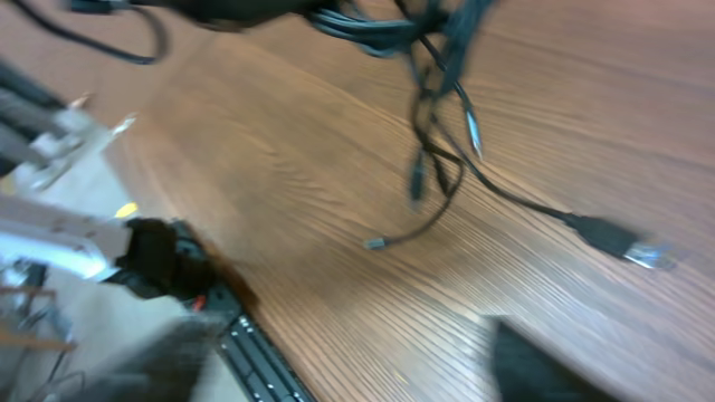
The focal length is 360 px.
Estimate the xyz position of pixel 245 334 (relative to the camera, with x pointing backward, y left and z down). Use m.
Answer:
(-0.477, 0.144, 0.179)

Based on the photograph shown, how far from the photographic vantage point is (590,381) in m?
0.344

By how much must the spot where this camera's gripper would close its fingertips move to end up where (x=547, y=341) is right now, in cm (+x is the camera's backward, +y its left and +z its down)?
(-27.5, -19.9, 11.1)

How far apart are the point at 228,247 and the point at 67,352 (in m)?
1.817

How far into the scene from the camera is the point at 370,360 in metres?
0.424

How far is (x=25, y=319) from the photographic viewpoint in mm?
1990

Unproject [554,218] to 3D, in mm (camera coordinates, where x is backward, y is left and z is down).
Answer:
(-424, -235, 22)

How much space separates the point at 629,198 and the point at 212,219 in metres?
0.598

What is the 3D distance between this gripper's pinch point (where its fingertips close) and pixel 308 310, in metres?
0.407

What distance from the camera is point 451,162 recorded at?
0.508 metres

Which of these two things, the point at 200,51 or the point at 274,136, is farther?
the point at 200,51

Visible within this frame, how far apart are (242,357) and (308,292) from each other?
116 millimetres

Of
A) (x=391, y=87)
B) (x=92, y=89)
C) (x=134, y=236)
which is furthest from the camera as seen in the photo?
(x=92, y=89)

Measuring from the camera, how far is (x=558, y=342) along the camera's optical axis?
36.6 centimetres

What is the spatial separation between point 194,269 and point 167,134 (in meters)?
0.429

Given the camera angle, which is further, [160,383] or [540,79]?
[540,79]

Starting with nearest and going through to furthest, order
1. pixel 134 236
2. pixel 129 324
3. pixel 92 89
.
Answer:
1. pixel 134 236
2. pixel 92 89
3. pixel 129 324

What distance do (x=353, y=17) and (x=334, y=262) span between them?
372 mm

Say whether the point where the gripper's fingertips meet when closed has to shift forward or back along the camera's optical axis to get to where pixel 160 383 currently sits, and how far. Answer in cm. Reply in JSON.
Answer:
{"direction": "back", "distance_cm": 3.0}

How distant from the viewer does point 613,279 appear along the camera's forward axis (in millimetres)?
374

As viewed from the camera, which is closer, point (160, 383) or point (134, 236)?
point (160, 383)

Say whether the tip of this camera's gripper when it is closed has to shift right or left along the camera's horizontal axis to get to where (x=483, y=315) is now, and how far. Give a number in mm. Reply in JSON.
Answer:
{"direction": "right", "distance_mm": 144}

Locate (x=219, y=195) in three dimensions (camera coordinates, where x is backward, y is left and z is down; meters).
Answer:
(-0.646, 0.240, -0.006)

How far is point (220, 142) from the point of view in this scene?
71.7 centimetres

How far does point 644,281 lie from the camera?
0.364 metres

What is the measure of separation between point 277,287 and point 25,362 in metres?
2.165

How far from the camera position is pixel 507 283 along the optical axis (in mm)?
410
